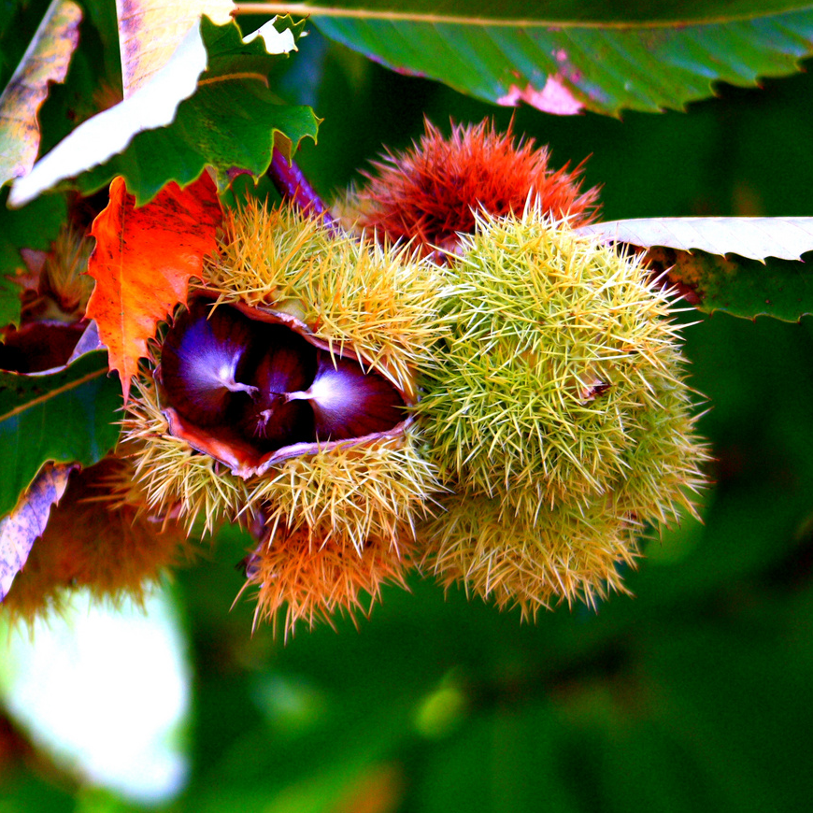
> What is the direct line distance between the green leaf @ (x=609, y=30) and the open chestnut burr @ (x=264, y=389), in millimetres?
126
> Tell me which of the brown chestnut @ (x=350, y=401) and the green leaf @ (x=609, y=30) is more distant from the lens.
green leaf
